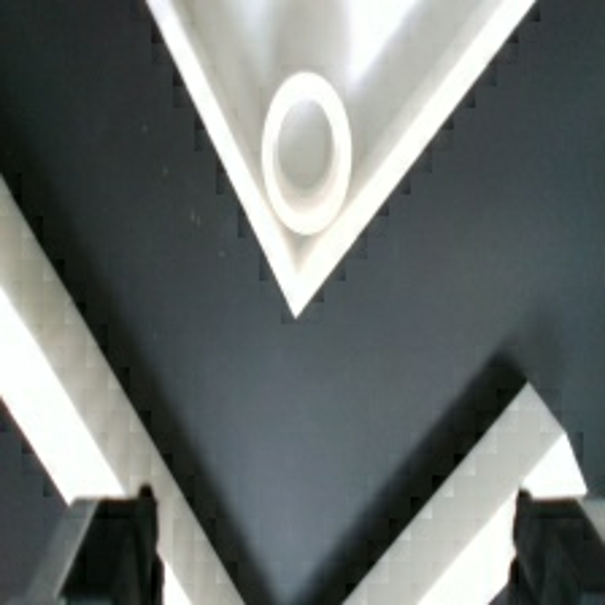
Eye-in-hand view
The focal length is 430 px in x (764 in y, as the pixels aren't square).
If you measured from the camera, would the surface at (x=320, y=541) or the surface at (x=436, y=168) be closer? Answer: the surface at (x=436, y=168)
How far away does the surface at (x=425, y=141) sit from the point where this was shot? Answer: 149 millimeters
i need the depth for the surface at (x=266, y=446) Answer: 203 millimeters
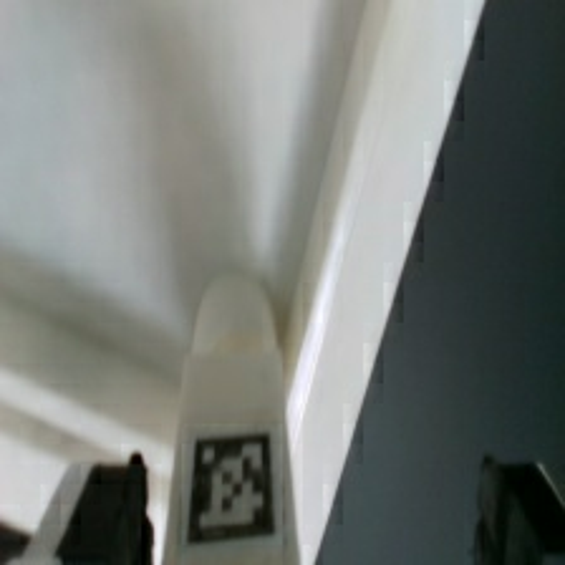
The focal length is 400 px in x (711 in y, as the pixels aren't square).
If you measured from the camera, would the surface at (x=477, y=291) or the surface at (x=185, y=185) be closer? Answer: the surface at (x=185, y=185)
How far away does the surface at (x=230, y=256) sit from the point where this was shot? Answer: 157 millimeters
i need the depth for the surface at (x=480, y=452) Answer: 196 millimeters
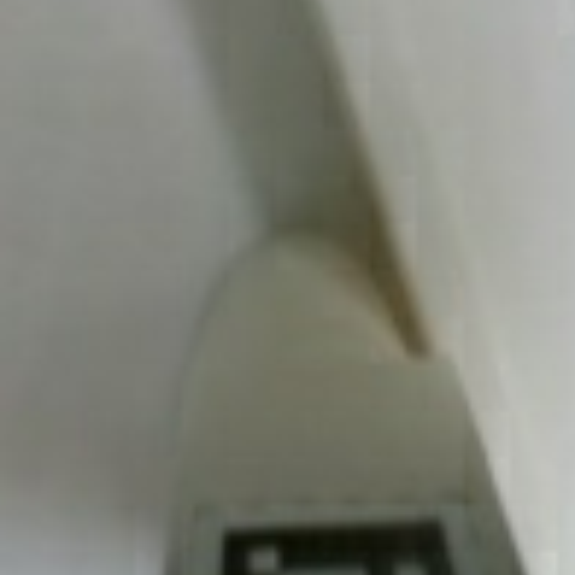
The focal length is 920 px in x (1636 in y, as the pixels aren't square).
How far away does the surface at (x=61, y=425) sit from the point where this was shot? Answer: 130 millimeters
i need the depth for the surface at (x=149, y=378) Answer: 130 millimeters
